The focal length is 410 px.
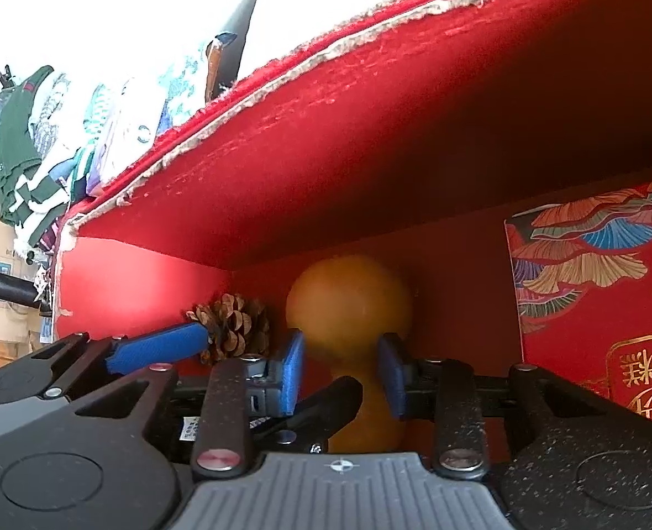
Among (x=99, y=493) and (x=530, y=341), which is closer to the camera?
(x=99, y=493)

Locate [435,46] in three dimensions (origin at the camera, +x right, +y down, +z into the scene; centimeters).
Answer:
(2.9, -5.8, 9.6)

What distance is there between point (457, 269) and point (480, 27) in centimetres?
13.4

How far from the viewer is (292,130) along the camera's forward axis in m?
0.135

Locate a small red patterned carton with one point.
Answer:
(618, 300)

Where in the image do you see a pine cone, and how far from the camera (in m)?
(232, 323), 0.246 m

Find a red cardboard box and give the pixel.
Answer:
(453, 113)

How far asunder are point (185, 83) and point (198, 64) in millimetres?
32

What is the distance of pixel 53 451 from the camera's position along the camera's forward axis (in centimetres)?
5.1

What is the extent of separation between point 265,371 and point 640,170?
17.2 cm

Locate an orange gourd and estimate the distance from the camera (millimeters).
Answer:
(347,303), 165 millimeters

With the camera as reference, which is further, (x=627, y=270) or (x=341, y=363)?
(x=341, y=363)

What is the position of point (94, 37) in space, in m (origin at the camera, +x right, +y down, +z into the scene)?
(-0.437, -0.410, 0.590)

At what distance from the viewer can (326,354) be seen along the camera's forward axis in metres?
0.163

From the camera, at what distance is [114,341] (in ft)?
0.615

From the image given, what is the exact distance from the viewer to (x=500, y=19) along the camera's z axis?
84 millimetres

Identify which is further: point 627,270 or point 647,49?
point 627,270

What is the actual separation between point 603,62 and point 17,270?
1.298 m

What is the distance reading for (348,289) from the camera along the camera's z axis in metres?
0.169

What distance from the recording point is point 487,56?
96 mm

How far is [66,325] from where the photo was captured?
0.198 metres
